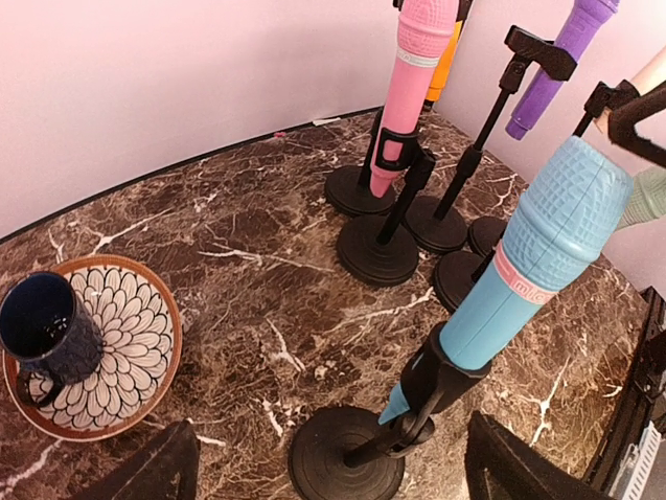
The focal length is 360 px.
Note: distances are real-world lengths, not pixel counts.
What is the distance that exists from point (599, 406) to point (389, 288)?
36.1cm

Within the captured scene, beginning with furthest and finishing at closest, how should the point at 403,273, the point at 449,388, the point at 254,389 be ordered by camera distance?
the point at 403,273 → the point at 254,389 → the point at 449,388

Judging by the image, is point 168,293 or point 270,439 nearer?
point 270,439

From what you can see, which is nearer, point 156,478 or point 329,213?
point 156,478

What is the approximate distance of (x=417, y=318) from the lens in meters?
0.42

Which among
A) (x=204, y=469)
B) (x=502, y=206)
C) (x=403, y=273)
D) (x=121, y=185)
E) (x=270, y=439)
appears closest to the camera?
(x=204, y=469)

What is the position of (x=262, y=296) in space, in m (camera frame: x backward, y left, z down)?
(-0.402, 0.080, 0.053)

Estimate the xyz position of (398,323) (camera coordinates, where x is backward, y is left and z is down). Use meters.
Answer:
(-0.414, -0.078, 0.087)

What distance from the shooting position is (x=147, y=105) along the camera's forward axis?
0.43 metres

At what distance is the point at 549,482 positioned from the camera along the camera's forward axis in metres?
0.05

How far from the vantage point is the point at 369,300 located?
427 mm

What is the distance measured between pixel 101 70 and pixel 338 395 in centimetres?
47.7

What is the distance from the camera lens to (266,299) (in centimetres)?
40.0

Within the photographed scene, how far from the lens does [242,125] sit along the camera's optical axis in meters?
0.57

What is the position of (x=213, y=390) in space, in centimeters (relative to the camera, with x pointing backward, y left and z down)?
(-32.2, 11.7, 13.8)

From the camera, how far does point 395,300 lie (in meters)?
0.43

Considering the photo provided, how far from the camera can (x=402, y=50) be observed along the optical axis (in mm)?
252

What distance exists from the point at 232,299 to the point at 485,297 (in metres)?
0.30

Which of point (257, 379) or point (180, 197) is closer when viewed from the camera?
point (257, 379)

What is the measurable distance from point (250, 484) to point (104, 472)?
0.14 meters

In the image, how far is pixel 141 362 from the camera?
1.022 feet

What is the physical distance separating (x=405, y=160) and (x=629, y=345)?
0.53 metres

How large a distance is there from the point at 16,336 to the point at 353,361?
0.34m
